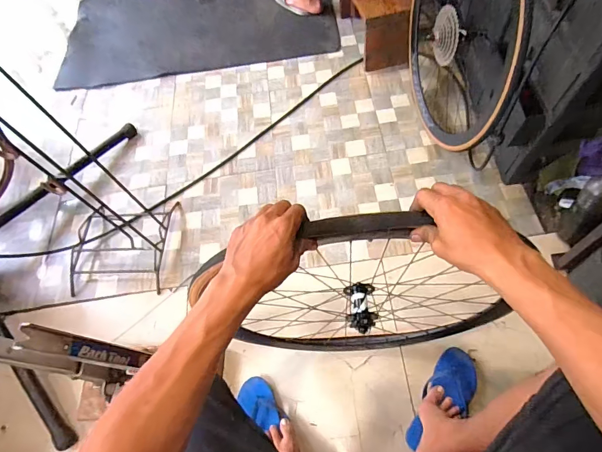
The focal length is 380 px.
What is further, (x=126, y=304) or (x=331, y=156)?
(x=331, y=156)

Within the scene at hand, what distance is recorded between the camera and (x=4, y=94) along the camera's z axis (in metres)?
1.308

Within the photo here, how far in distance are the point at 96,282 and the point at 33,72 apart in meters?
1.256

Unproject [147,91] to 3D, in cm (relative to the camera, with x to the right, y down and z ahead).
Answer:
(-62.4, -54.7, 157.0)

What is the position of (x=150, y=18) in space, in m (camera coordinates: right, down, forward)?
(-0.709, -0.982, 1.821)

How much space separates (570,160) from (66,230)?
1636mm

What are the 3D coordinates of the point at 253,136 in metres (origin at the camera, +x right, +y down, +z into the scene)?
(-0.177, -0.331, 1.418)

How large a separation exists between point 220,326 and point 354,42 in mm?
1507

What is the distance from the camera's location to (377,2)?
133.4 cm

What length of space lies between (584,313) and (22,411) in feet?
4.410

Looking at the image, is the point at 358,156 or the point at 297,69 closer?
the point at 358,156

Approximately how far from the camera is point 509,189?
1211 mm

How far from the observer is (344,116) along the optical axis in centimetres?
142.5

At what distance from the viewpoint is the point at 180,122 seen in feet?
4.878

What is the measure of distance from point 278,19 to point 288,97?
0.499 metres

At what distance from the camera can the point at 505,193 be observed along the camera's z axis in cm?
120.2

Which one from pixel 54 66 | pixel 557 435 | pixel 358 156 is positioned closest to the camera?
pixel 557 435

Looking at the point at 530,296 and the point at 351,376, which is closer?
the point at 530,296

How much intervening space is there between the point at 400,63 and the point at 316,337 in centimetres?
109.8

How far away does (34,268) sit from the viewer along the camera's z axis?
1.305m

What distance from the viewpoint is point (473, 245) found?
39.5 centimetres

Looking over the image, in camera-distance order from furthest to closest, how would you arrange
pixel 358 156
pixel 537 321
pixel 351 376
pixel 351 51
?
pixel 351 51
pixel 358 156
pixel 351 376
pixel 537 321

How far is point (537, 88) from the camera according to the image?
3.159 feet
